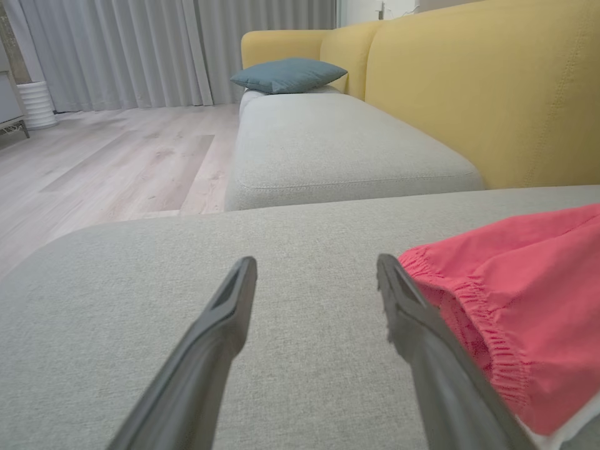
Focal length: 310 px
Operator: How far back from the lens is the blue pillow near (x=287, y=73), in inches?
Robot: 62.2 inches, roughly.
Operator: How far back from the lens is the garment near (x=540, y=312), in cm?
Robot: The camera is 17.0 centimeters from the garment near (x=540, y=312).
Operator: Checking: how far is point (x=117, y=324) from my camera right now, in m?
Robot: 0.249 meters from the camera.
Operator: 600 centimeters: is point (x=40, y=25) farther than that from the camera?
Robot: no
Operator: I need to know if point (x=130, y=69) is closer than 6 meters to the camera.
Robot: yes
